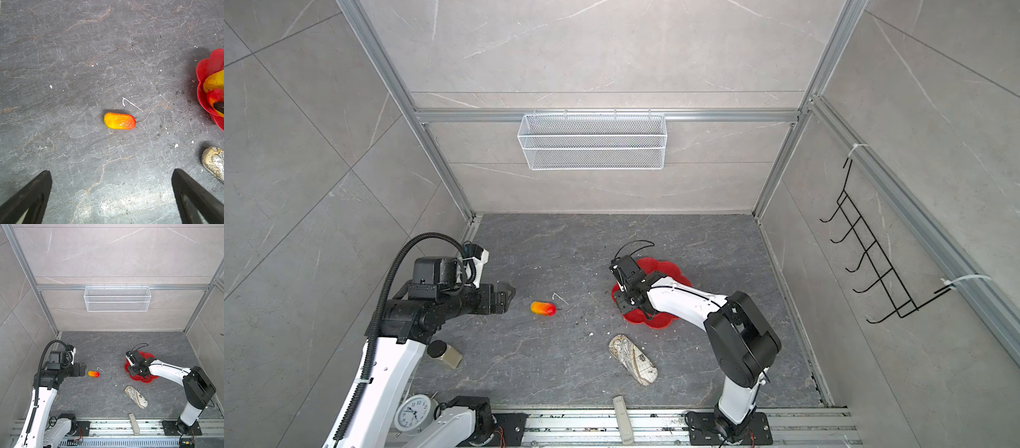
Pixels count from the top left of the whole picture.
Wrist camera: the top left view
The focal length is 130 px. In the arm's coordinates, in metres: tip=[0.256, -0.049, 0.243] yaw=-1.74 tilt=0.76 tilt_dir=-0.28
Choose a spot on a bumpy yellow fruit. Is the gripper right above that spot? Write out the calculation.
Bumpy yellow fruit: at (218, 81)
Going straight down, the gripper lands at: (101, 156)
Offset right in the picture ≈ 0.307 m
Offset up in the picture ≈ 0.177 m
Picture right, in the arm's axes = (cos(yaw), sin(yaw)) = (cos(-1.74), sin(-1.74)) = (-0.168, -0.986)
Picture up, in the arm's axes = (-sin(yaw), cos(yaw)) = (0.986, -0.168)
Move = offset right · picture right + offset up · picture up = 0.307 · (-0.168, -0.986) + 0.177 · (0.986, -0.168) = (0.123, -0.332) m
Target = tip + move = (0.256, -0.049) + (0.123, -0.332) = (0.379, -0.381) m
Distance to move = √(0.123² + (-0.332)²) = 0.354 m
Lined up (within 0.02 m)? 0.354 ≥ 0.02, so no
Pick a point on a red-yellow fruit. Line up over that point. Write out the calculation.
Red-yellow fruit: at (215, 95)
Going straight down, the gripper lands at: (101, 156)
Offset right in the picture ≈ 0.283 m
Offset up in the picture ≈ 0.137 m
Picture right, in the arm's axes = (cos(yaw), sin(yaw)) = (cos(-1.74), sin(-1.74)) = (-0.168, -0.986)
Picture up, in the arm's axes = (-sin(yaw), cos(yaw)) = (0.986, -0.168)
Move = offset right · picture right + offset up · picture up = 0.283 · (-0.168, -0.986) + 0.137 · (0.986, -0.168) = (0.088, -0.302) m
Target = tip + move = (0.256, -0.049) + (0.088, -0.302) = (0.344, -0.351) m
Distance to move = √(0.088² + (-0.302)²) = 0.315 m
Lined up already (within 0.02 m)? 0.315 ≥ 0.02, so no
